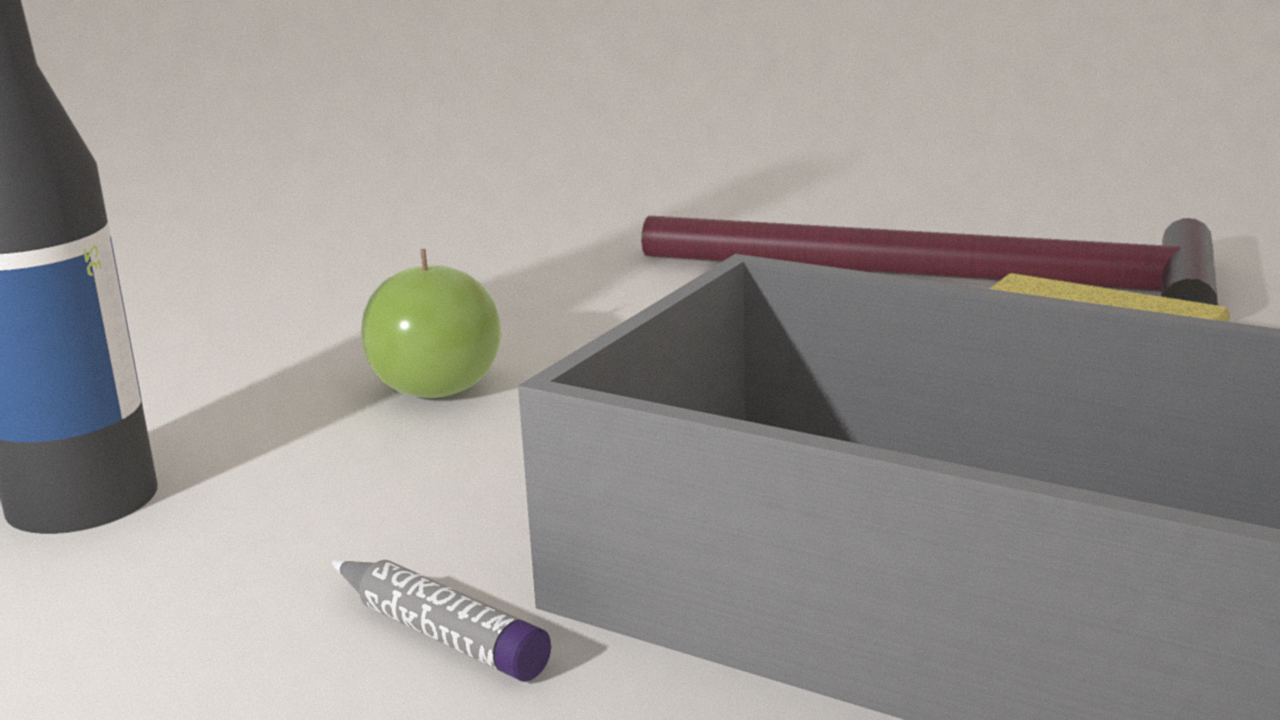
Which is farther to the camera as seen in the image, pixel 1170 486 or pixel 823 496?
pixel 1170 486

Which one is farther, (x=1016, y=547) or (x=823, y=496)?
(x=823, y=496)

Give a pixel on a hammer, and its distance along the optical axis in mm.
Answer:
(953, 253), 774 mm

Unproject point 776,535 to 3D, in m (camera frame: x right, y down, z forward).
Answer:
(0.041, 0.053, 0.418)

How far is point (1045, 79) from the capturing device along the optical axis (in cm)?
131.1

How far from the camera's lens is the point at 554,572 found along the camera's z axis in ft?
1.55

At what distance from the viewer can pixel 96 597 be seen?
1.645 feet

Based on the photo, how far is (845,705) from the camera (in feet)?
1.39

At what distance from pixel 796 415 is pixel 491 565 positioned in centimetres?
14.5

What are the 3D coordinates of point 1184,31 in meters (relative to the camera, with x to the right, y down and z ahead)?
(0.599, -0.361, 1.528)

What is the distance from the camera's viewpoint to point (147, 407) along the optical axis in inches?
26.08

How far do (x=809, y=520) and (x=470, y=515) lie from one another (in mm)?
182

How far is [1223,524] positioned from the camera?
0.35 metres

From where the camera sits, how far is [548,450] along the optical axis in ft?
1.49

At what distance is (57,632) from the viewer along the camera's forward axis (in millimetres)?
481

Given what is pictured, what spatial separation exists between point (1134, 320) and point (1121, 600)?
0.496 ft

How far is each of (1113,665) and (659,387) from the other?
201mm
